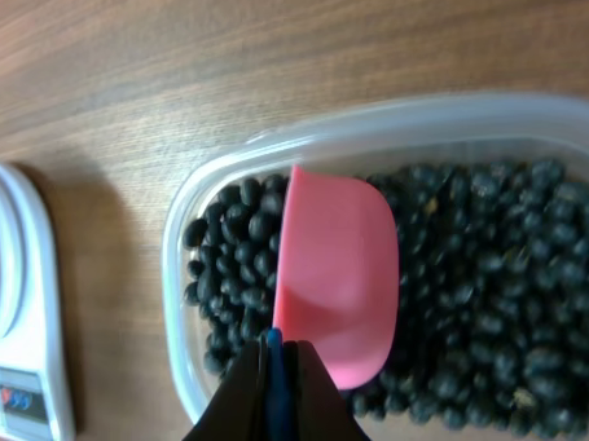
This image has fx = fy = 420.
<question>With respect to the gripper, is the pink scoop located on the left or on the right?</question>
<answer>Right.</answer>
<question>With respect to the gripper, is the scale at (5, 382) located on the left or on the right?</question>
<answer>Left.</answer>
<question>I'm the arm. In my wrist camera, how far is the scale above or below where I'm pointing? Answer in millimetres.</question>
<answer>184mm down.</answer>
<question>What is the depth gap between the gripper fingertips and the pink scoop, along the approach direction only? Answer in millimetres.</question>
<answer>27mm.</answer>
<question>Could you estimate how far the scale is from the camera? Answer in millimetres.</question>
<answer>319mm.</answer>
